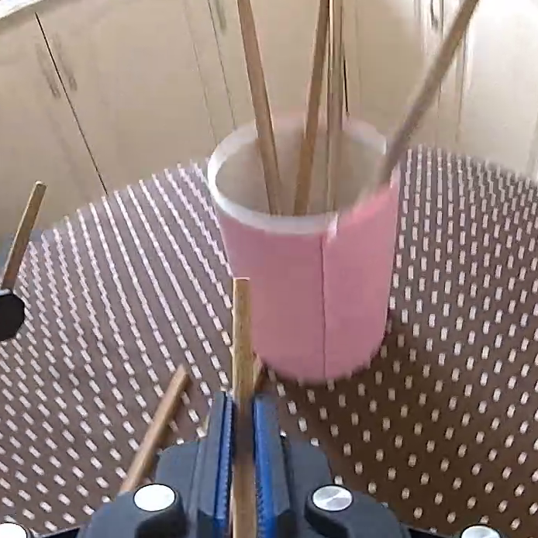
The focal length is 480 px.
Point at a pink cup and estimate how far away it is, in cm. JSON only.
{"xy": [319, 271], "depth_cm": 18.1}
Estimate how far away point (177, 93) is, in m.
1.212
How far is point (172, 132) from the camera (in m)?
1.285
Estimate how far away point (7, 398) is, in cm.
26.7
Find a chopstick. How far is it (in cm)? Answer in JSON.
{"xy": [387, 170], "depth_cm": 17.0}
